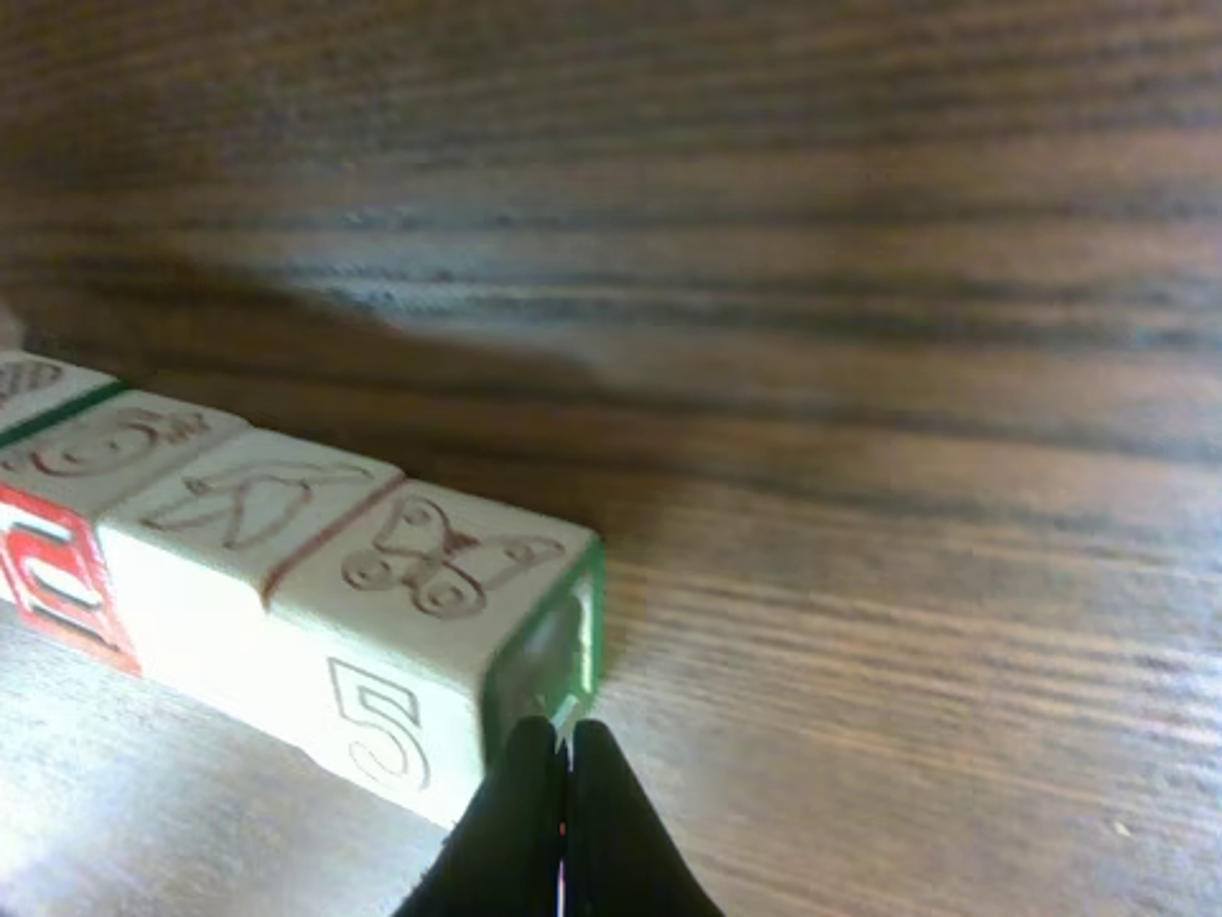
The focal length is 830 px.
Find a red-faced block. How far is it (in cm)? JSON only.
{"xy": [52, 482], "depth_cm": 11.6}
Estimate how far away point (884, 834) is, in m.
0.108
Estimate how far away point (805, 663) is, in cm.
10.1
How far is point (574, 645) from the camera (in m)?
0.104
